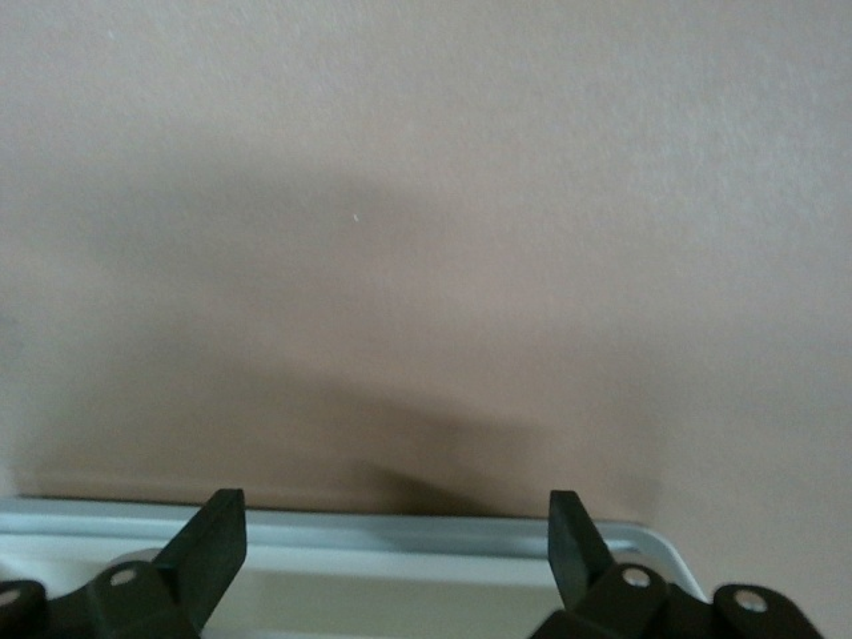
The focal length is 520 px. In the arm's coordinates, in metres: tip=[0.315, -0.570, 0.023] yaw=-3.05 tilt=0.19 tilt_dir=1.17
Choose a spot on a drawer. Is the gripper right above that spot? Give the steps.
Drawer: at (439, 561)
Spot straight below the gripper: (411, 465)
Gap right in the picture: about 0.012 m
Gap up in the picture: about -0.030 m
Picture right, in the arm's axes = (cos(yaw), sin(yaw)) = (cos(-3.05), sin(-3.05)) = (-0.996, -0.091)
Picture up, in the arm's axes = (-sin(yaw), cos(yaw)) = (0.091, -0.996)
Move = gap right * picture right + gap up * picture up = 0.012 * (-0.996, -0.091) + (-0.030) * (0.091, -0.996) = (-0.015, 0.029) m
Target = tip + move = (0.315, -0.570) + (-0.015, 0.029) = (0.300, -0.541) m
Length of the move = sqrt((-0.015)^2 + 0.029^2) = 0.033 m
Lined up (within 0.02 m)? 0.033 >= 0.02, so no
